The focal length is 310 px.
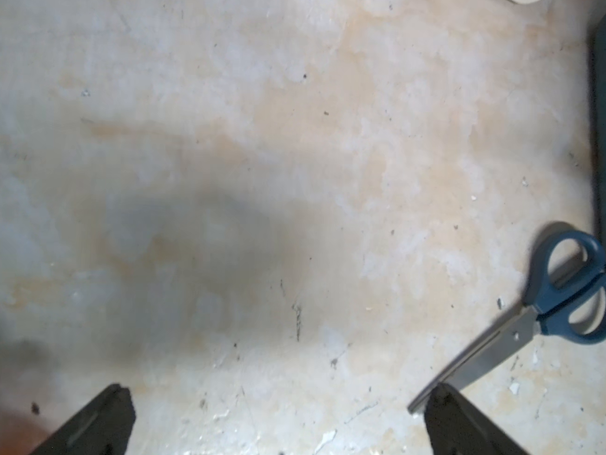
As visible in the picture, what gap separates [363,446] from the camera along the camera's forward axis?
158 millimetres

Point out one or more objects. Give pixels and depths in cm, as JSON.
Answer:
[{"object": "counter", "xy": [239, 134], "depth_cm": 15.8}]

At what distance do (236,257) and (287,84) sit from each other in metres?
0.092

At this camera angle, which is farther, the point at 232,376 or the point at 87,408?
the point at 232,376

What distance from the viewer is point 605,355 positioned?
0.720ft

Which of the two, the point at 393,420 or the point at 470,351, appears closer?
the point at 393,420

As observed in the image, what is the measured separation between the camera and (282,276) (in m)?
0.156

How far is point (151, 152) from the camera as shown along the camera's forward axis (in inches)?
5.64

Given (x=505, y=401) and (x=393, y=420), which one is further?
(x=505, y=401)

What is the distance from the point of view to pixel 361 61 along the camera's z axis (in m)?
0.187

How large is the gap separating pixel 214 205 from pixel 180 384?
77mm

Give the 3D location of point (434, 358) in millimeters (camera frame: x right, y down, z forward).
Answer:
(71, 67, 178)

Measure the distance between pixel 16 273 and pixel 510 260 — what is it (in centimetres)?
26.0

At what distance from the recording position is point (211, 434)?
0.137 metres

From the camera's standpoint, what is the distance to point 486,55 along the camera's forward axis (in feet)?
0.725

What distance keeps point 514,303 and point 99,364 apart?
0.747ft

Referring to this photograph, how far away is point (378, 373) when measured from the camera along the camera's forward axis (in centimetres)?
16.6

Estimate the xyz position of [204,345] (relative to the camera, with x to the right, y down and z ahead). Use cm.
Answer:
(-4.5, 5.0, 14.1)
